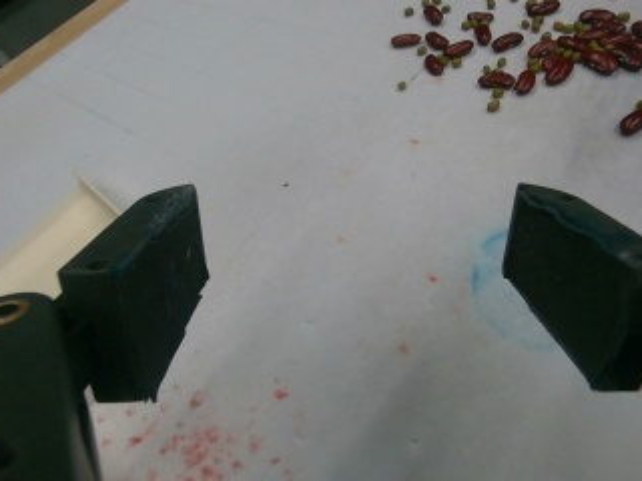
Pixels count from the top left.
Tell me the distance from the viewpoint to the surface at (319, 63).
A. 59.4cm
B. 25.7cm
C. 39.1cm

B.

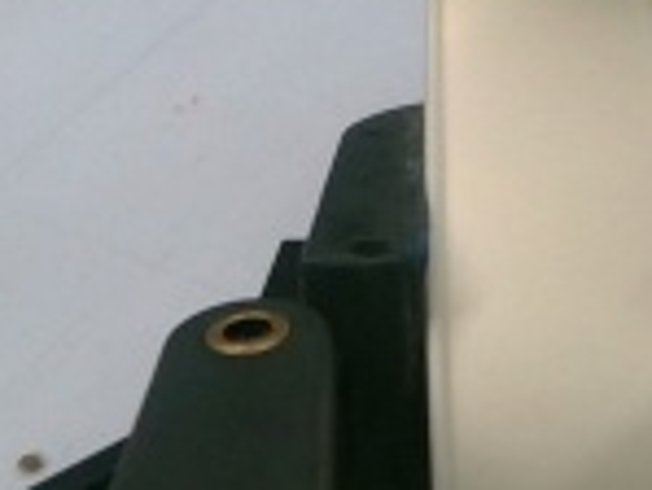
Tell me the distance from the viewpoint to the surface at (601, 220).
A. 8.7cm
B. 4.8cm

A.

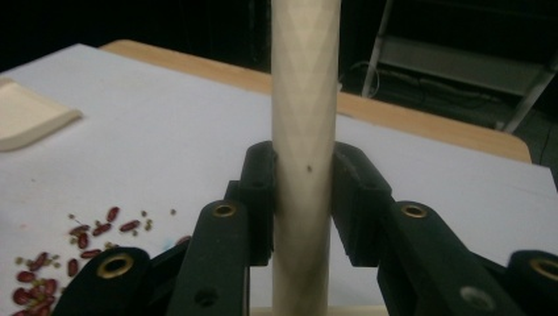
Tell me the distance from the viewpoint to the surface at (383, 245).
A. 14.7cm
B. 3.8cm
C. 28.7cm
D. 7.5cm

D.

